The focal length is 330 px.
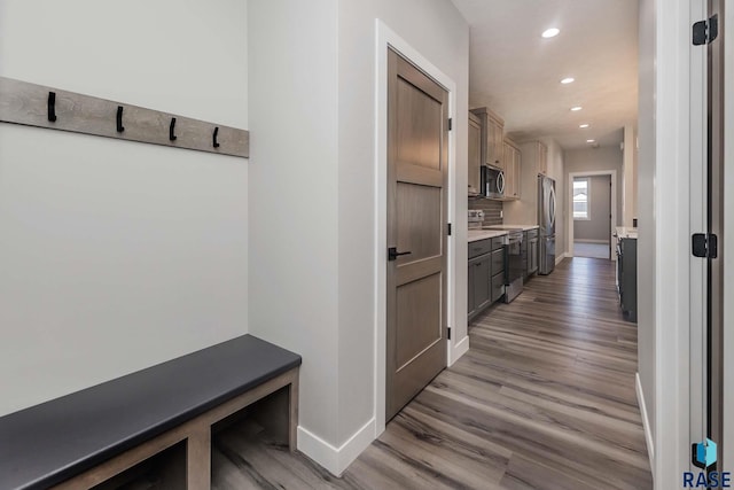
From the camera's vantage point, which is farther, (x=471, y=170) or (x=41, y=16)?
(x=471, y=170)

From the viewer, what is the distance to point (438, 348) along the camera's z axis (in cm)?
227

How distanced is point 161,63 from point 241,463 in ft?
6.05

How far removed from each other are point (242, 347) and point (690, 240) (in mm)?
1957

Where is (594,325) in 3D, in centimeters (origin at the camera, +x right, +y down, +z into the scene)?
(227, 80, 328)

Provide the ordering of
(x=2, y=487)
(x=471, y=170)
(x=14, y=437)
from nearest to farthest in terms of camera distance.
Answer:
(x=2, y=487), (x=14, y=437), (x=471, y=170)

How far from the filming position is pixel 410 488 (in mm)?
1348

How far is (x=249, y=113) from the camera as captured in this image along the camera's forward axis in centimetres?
181

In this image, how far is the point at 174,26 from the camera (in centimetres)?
152

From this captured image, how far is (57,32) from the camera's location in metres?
1.21

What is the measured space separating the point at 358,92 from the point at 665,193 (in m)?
1.29

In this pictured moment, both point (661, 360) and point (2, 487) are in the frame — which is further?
point (661, 360)

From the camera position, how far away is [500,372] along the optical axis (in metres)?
2.33

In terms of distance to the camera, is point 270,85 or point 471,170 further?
point 471,170

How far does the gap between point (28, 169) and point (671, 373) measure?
2.45 m

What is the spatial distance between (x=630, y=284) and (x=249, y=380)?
3.65 m

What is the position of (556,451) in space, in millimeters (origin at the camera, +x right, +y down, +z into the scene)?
(892, 970, 1546)

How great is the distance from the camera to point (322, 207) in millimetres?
1441

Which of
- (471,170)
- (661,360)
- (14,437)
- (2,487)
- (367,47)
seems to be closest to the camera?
(2,487)

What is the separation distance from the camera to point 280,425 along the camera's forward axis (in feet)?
5.39

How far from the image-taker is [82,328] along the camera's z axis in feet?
4.23

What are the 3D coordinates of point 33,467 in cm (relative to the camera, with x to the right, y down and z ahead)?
(-92, 61, 91)

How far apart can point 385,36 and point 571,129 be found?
18.8 ft
